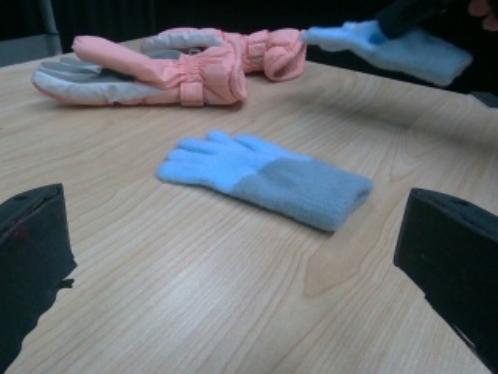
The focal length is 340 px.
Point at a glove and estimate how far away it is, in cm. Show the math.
Position in the image: (417, 55)
Edges: (332, 28), (466, 68)
Apparent size = sqrt((466 - 332)**2 + (68 - 28)**2) = 140 px
Real size ~ 10.8 cm
Depth = focal length * real size / apparent size = 340 * 10.8 / 140 = 26.2 cm
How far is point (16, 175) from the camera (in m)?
0.235
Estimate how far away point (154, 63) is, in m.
0.322
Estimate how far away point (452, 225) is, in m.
0.072
